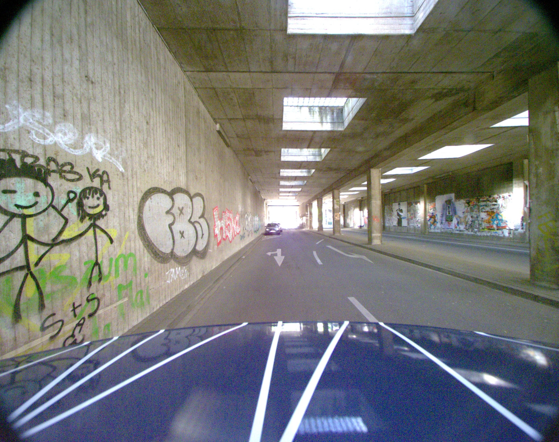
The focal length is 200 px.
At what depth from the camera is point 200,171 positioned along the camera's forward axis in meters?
5.40

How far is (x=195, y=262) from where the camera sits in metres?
4.93

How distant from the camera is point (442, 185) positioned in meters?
15.9

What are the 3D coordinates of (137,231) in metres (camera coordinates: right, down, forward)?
(-2.16, 0.12, 2.97)

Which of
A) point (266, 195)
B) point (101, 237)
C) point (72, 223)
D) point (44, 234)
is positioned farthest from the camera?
point (266, 195)

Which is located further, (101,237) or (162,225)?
(162,225)

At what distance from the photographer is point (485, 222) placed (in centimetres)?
1271

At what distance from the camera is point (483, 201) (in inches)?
503

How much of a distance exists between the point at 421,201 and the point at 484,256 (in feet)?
37.5

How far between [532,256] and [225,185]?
28.1ft

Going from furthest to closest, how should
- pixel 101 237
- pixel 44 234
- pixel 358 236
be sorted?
pixel 358 236 → pixel 101 237 → pixel 44 234

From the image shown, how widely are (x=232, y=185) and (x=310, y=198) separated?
21.3m

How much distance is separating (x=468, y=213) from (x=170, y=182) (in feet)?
60.2

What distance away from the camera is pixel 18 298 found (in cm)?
160

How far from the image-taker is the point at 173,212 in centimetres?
403

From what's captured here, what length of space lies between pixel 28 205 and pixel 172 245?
7.57 feet

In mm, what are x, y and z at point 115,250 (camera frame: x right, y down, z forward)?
(-2156, 363, 2571)

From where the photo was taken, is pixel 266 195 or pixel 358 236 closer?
pixel 358 236

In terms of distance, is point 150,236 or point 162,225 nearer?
point 150,236

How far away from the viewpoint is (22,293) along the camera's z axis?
1.63 meters

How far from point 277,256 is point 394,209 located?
19196 mm

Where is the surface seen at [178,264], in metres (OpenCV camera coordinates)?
(-2.12, 0.85, 4.08)

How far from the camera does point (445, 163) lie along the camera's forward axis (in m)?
12.0
